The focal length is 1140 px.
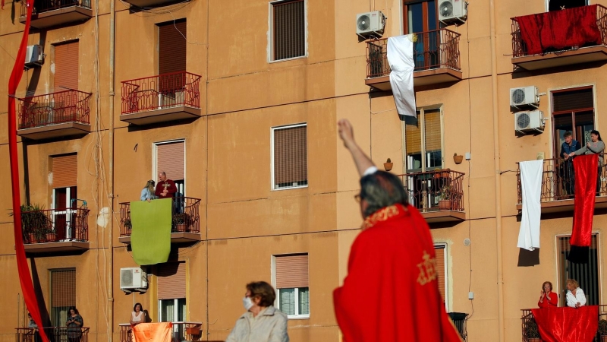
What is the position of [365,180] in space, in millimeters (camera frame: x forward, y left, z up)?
(6961, -377, -58)

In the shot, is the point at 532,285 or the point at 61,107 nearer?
the point at 532,285

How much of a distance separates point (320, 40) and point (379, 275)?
21.8 meters

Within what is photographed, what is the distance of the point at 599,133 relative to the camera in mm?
24000

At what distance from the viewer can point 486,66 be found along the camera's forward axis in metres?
25.8

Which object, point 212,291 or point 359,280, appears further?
point 212,291

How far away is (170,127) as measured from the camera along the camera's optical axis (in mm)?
30625

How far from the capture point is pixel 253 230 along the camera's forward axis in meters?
29.0

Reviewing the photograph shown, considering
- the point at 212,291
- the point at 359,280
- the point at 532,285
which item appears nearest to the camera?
the point at 359,280

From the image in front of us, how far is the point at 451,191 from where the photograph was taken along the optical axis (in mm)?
25547

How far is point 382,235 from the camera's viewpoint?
269 inches

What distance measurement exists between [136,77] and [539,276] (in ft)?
42.2

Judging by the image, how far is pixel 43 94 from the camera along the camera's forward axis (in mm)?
33156

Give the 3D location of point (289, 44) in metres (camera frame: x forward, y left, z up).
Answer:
(29.11, 0.36, 3.22)

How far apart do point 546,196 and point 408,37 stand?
4834mm

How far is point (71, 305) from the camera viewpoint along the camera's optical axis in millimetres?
32062

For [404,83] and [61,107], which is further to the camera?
[61,107]

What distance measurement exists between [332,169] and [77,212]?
322 inches

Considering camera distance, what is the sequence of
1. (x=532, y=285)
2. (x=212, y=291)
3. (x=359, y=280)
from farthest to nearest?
(x=212, y=291) > (x=532, y=285) > (x=359, y=280)

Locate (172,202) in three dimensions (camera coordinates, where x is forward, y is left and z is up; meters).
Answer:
(29.52, 3.38, -0.81)

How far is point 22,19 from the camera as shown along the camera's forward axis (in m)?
33.7

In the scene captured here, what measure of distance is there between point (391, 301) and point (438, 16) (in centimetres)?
2012

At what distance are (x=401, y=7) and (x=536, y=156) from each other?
5.15m
